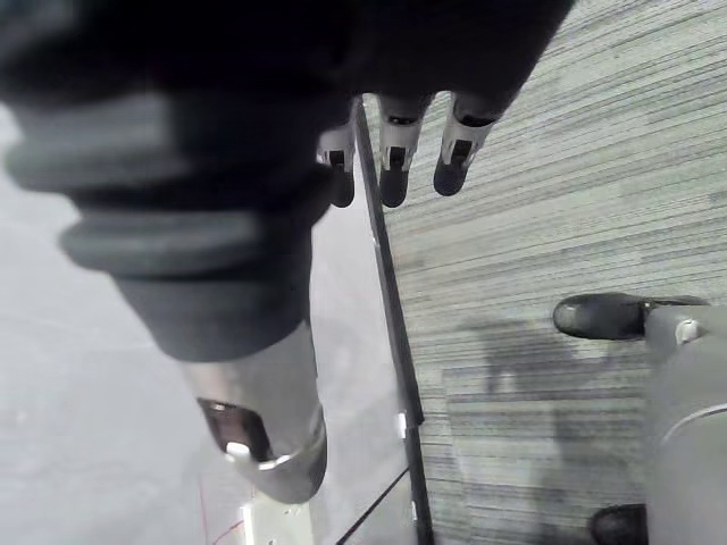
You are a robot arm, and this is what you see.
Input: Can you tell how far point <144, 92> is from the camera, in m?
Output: ~0.039 metres
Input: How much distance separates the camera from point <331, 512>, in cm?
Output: ~45.0 centimetres
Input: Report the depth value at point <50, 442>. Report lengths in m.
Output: ~0.226 metres
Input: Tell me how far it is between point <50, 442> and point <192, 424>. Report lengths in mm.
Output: ~106 millimetres
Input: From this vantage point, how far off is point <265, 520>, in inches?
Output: ~14.1 inches
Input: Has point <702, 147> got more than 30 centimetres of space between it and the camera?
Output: Yes
